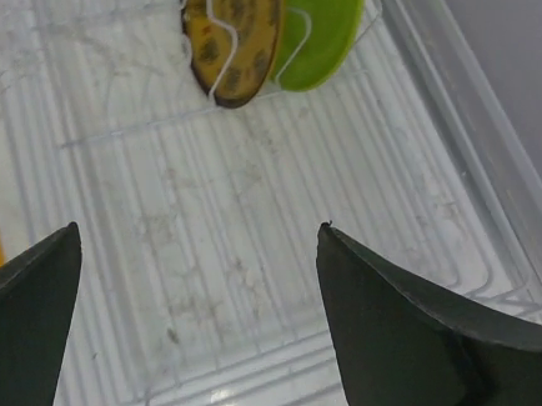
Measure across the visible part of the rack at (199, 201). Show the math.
Real span ≈ 42.9 cm
Edges: (16, 176), (486, 83)
Span in pixels = √((486 − 16)² + (176 − 83)²) = 479 px
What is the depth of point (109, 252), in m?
0.378
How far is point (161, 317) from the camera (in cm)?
36.7
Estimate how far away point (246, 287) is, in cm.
38.0
